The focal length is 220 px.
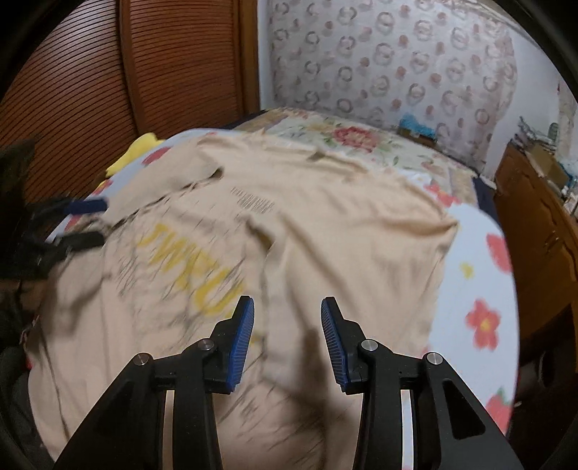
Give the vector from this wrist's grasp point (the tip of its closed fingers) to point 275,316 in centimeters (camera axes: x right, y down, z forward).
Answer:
(-1.0, 1.1, 1.7)

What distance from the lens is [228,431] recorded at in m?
0.090

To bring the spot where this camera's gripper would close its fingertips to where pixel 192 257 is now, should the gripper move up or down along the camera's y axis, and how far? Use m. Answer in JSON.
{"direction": "up", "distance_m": 0.027}

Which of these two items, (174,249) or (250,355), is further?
(174,249)

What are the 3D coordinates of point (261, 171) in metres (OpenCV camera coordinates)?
(-0.035, -0.093, 0.269)

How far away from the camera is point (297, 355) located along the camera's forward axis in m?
0.128

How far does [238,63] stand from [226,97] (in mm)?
240

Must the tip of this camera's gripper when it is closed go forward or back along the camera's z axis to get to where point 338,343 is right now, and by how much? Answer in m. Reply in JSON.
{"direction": "back", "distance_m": 0.052}

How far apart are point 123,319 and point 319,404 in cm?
15.6

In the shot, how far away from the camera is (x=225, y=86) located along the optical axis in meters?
0.969

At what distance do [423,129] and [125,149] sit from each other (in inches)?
75.61

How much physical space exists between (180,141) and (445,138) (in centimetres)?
192.2

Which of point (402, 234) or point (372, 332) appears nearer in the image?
point (372, 332)

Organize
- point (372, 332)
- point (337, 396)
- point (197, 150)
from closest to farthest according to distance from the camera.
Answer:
point (337, 396) → point (372, 332) → point (197, 150)

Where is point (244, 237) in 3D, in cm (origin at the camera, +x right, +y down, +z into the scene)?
(-3.9, -0.7, 19.3)

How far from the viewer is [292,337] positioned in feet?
0.448

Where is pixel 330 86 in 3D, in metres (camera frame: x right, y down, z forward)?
(0.360, -1.390, 1.570)

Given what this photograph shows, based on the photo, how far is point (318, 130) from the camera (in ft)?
3.410

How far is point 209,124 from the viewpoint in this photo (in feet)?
3.325

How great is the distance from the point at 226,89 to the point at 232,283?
1257mm

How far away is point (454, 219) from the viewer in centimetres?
21.2

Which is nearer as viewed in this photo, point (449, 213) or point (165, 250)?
point (165, 250)

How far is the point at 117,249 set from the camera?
18.1 centimetres

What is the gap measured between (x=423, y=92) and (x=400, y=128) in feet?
1.323

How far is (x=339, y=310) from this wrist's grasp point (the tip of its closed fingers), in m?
0.039

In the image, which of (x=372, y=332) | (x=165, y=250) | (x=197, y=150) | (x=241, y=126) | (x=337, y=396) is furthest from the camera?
(x=241, y=126)

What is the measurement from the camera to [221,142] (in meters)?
0.332
